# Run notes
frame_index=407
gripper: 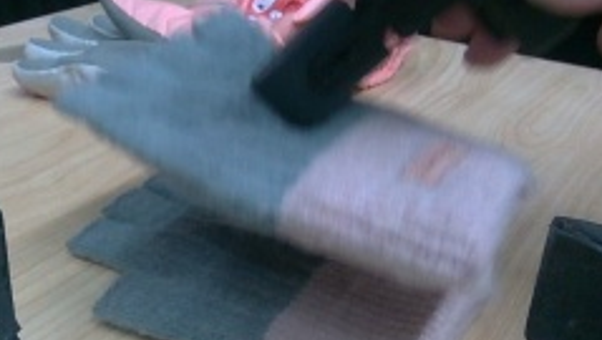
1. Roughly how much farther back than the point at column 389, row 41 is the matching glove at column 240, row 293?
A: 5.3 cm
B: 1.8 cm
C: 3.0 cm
C
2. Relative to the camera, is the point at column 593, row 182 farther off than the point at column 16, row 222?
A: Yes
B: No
A
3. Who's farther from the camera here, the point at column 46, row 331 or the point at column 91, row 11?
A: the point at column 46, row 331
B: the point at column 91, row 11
B
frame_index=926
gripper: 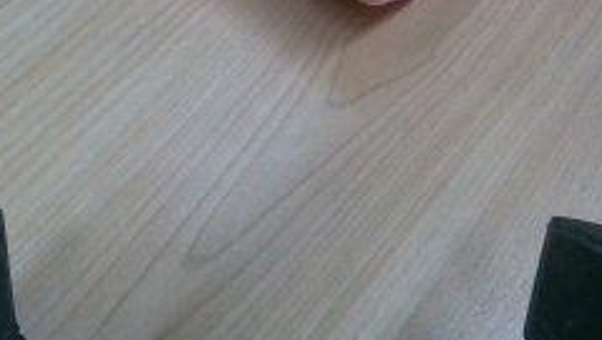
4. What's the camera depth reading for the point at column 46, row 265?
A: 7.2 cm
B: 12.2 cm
B
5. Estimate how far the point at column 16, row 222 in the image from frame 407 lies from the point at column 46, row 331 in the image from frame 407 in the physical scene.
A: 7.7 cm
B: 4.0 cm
A
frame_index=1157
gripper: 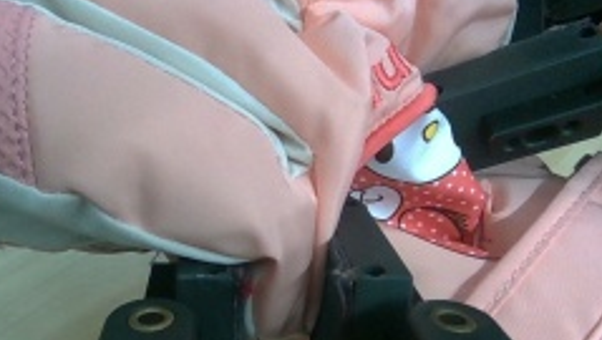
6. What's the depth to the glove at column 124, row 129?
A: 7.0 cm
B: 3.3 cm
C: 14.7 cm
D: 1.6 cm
A
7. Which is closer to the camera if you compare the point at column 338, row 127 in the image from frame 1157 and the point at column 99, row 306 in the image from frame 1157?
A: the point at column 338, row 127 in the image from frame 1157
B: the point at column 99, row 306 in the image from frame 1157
A
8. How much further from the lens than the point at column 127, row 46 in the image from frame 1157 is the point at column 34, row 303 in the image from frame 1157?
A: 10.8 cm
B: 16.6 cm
B
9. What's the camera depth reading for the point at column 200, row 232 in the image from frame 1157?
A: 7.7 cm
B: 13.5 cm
A
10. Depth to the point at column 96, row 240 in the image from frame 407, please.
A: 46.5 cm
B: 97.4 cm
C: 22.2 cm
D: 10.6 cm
C
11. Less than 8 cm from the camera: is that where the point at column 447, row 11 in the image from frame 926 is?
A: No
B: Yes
A
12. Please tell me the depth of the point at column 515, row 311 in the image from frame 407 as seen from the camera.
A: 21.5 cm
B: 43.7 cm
A
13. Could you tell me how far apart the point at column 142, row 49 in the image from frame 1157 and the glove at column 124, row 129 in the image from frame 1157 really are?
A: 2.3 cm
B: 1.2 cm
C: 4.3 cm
B
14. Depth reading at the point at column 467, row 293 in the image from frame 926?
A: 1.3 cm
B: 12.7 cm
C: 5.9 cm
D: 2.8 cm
B
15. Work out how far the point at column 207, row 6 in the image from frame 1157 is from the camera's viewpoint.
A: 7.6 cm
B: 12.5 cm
A
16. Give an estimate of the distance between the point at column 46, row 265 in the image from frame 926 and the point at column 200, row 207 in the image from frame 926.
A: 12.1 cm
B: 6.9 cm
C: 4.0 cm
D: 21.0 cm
C
